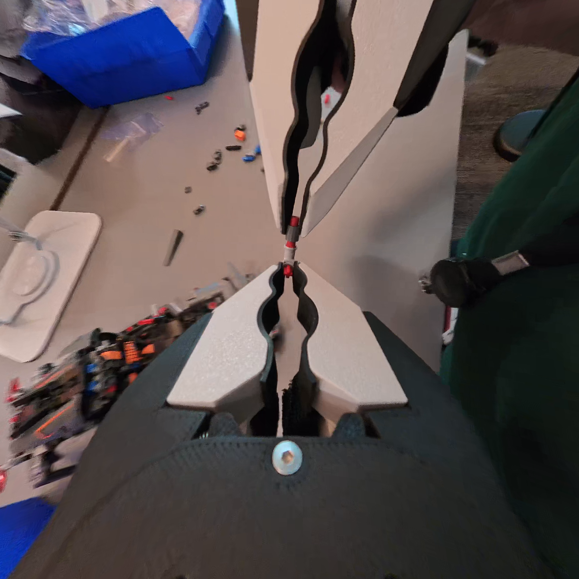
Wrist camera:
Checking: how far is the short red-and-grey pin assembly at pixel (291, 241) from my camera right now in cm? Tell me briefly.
Measured from the camera, the short red-and-grey pin assembly at pixel (291, 241) is 12.9 centimeters away.
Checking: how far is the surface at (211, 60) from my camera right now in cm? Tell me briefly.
Measured from the camera, the surface at (211, 60) is 42.0 centimeters away.
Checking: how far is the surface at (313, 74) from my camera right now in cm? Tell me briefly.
Measured from the camera, the surface at (313, 74) is 11.4 centimeters away.
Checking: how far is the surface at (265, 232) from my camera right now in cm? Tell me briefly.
Measured from the camera, the surface at (265, 232) is 28.5 centimeters away.
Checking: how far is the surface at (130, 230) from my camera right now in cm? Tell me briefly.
Measured from the camera, the surface at (130, 230) is 34.9 centimeters away.
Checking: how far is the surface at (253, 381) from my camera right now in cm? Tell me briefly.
Measured from the camera, the surface at (253, 381) is 6.9 centimeters away.
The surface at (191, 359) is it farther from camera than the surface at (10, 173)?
no
